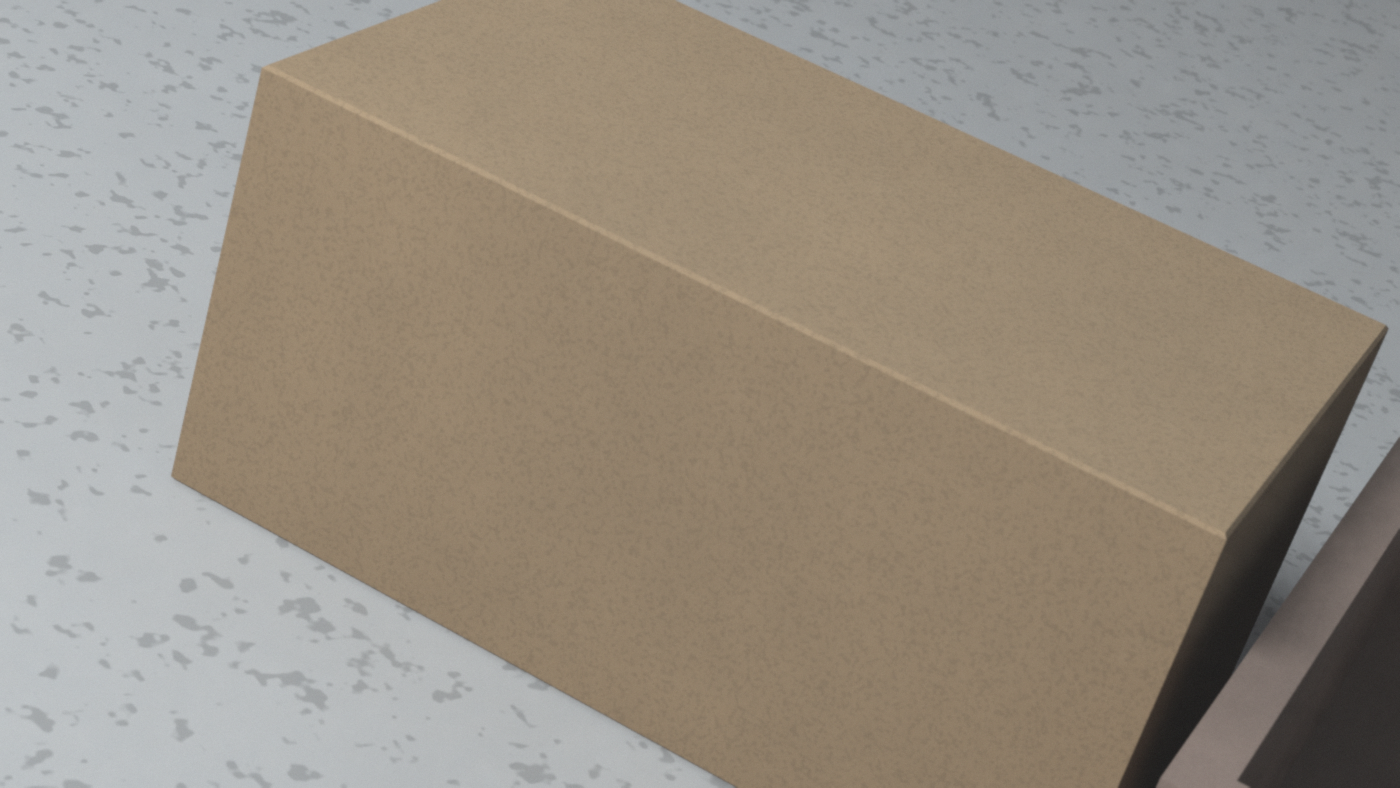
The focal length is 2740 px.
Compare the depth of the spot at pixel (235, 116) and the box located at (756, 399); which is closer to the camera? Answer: the box located at (756, 399)
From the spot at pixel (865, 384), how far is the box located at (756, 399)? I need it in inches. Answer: around 0.9 inches
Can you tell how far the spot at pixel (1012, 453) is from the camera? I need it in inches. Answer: around 19.2 inches
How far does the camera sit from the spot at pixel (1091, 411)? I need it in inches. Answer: around 19.8 inches
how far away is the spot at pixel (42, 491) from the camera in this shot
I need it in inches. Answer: around 22.1 inches
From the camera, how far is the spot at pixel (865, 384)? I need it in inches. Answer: around 19.6 inches
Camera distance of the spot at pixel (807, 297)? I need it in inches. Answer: around 20.1 inches
